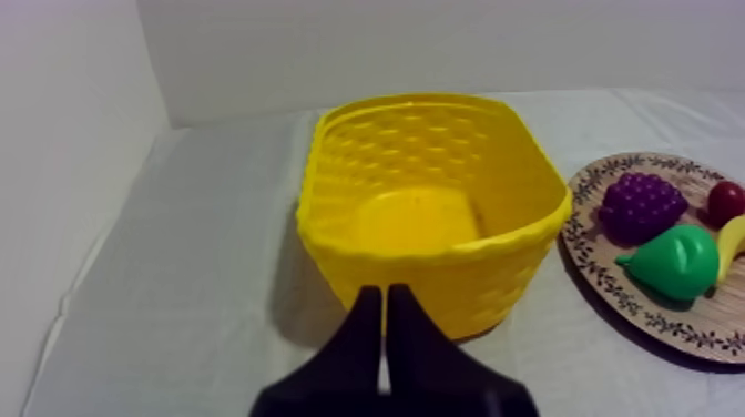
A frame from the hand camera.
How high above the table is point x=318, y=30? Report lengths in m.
Its height is 0.128 m.

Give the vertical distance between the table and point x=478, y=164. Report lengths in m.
It's 0.041 m up.

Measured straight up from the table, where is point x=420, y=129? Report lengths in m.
It's 0.071 m up.

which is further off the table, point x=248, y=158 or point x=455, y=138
It's point x=455, y=138.

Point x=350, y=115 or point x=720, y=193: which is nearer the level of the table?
It's point x=720, y=193.

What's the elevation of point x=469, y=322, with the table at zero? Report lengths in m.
It's 0.037 m up.

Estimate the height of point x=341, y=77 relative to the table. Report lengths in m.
It's 0.047 m up.

